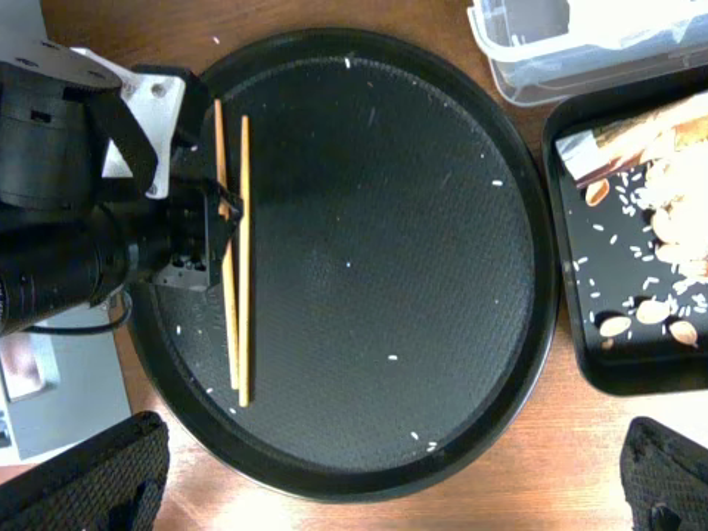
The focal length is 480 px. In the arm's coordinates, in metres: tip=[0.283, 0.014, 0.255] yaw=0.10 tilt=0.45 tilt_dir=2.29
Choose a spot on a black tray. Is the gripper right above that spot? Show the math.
Black tray: at (404, 255)
Spot straight below the gripper: (491, 289)
Error right in the picture: about -0.064 m
Error up in the picture: about 0.024 m
Picture right, in the arm's axes = (cos(yaw), sin(yaw)) = (cos(0.10), sin(0.10)) = (0.995, 0.100)
Picture up, in the arm's axes = (-sin(yaw), cos(yaw)) = (-0.100, 0.995)
Move = error right * picture right + error up * picture up = -0.064 * (0.995, 0.100) + 0.024 * (-0.100, 0.995) = (-0.066, 0.017) m
New position = tip + move = (0.283, 0.014) + (-0.066, 0.017) = (0.217, 0.031) m
Distance to move = sqrt((-0.066)^2 + 0.017^2) = 0.068 m
Lined up (within 0.02 m)? 0.068 >= 0.02, so no
